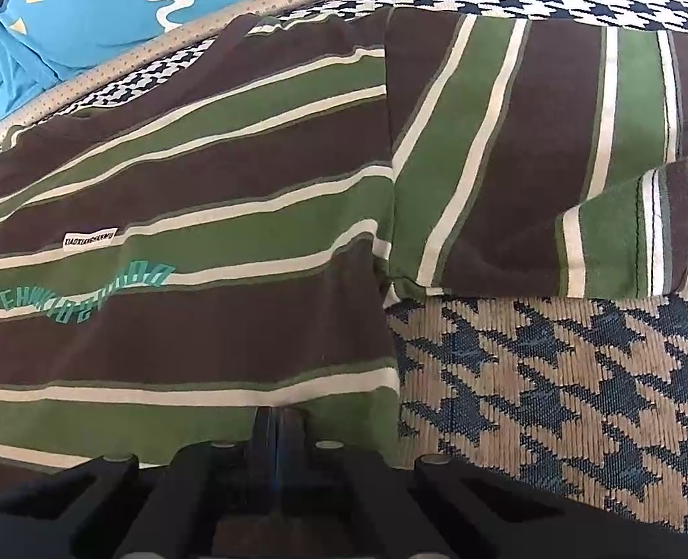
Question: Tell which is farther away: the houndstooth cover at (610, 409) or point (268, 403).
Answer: point (268, 403)

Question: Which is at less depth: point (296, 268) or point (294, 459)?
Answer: point (294, 459)

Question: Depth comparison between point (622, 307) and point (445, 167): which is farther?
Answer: point (445, 167)

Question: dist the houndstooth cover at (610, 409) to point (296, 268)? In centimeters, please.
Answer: about 12.2 centimetres

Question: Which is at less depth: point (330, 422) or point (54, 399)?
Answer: point (330, 422)

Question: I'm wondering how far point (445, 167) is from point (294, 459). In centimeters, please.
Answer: about 12.8 centimetres

